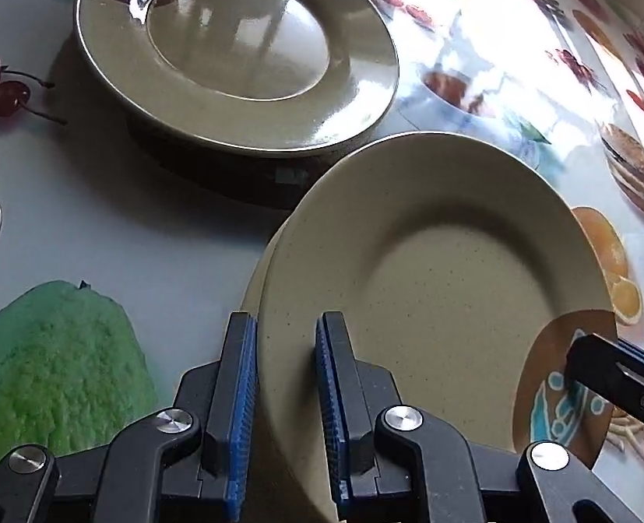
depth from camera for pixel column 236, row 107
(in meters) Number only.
0.171

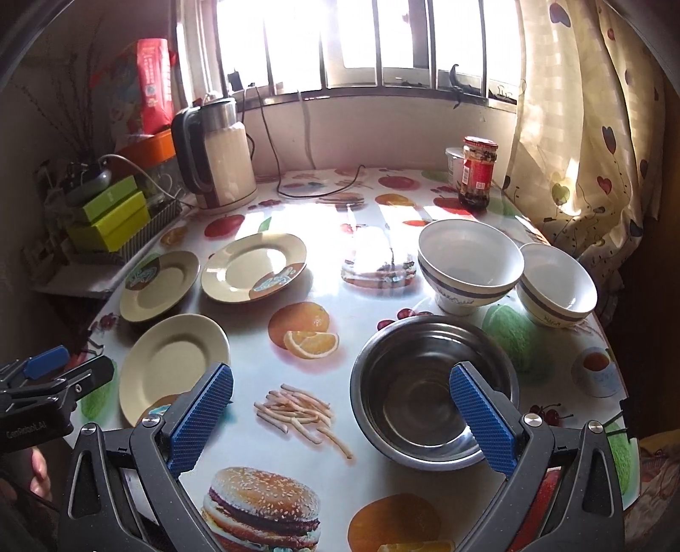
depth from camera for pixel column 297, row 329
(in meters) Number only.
0.261

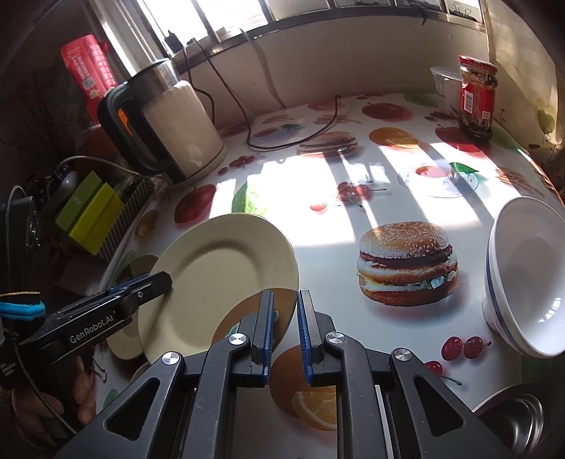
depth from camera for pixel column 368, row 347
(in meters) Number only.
0.137

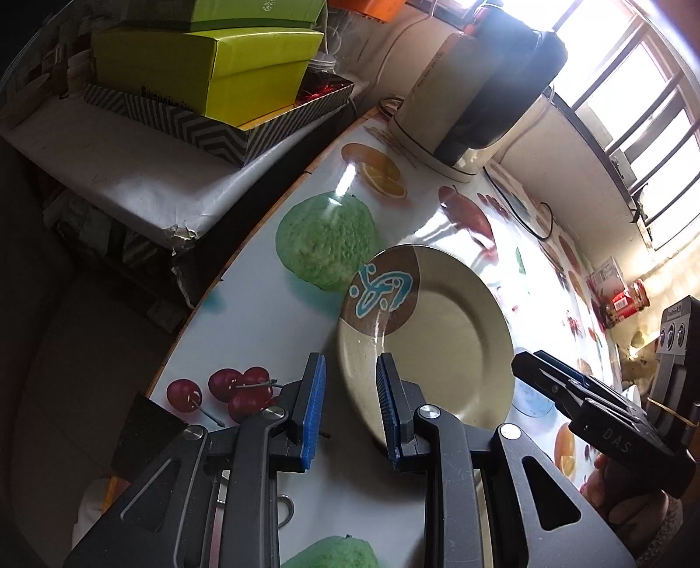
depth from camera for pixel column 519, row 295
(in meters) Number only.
0.253

